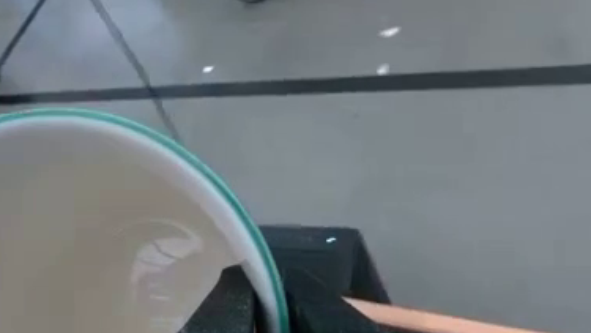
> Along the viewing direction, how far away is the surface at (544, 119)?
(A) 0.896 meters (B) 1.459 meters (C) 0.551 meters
(B)
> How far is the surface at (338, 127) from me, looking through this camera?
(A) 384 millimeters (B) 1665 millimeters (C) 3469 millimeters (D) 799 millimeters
(B)
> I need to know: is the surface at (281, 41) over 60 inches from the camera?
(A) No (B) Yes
(B)
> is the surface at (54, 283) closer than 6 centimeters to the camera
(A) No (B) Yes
(A)
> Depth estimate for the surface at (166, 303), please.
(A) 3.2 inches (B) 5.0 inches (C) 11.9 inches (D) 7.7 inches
(B)
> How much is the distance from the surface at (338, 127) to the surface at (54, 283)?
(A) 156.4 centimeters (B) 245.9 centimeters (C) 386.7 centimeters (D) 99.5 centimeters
(A)
